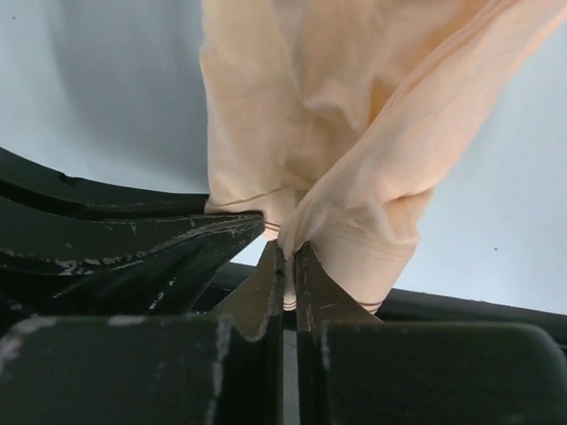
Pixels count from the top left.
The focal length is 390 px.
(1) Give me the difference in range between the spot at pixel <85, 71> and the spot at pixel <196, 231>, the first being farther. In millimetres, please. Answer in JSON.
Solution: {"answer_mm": 29}
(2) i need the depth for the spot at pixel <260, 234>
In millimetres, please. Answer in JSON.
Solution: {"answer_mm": 181}
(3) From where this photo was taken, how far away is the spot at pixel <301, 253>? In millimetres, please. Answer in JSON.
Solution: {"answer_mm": 130}
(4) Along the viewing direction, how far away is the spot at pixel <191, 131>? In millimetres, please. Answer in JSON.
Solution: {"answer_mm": 177}
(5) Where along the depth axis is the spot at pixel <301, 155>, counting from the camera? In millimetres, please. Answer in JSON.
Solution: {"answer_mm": 150}
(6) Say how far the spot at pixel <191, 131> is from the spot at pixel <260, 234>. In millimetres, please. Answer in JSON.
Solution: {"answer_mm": 56}
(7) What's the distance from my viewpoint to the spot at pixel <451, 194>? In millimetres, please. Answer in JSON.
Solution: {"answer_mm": 167}
